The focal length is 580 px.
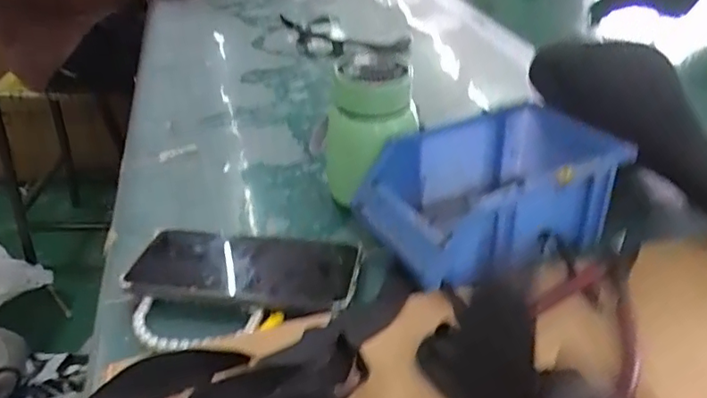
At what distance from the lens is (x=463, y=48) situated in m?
1.252

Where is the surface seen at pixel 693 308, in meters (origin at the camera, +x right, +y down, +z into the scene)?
(0.223, 0.072, 0.382)

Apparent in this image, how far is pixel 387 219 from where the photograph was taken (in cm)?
44.0

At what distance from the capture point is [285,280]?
40.9 cm

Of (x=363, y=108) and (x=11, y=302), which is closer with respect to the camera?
(x=363, y=108)

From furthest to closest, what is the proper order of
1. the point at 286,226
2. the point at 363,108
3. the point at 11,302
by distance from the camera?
1. the point at 11,302
2. the point at 286,226
3. the point at 363,108

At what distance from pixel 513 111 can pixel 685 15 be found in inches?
36.06

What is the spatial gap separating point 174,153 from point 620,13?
988 millimetres

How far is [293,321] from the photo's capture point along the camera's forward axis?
1.243 feet

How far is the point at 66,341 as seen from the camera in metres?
1.532

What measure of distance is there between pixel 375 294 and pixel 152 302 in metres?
0.157

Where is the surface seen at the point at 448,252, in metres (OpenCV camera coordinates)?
(0.064, 0.037, 0.394)

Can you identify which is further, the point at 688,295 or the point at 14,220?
the point at 14,220

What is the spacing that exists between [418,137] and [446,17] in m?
0.772

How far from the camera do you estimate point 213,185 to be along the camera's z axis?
574mm

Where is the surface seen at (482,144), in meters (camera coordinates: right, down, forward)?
(0.114, -0.049, 0.514)

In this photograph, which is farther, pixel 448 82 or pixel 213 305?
pixel 448 82

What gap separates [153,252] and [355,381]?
195 millimetres

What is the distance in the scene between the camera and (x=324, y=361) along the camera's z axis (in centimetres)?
33.1

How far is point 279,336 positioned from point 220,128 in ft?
1.276

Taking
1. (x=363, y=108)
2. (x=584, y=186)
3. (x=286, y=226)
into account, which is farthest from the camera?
(x=286, y=226)

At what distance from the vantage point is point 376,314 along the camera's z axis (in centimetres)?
39.0

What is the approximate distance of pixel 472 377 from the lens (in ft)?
1.108
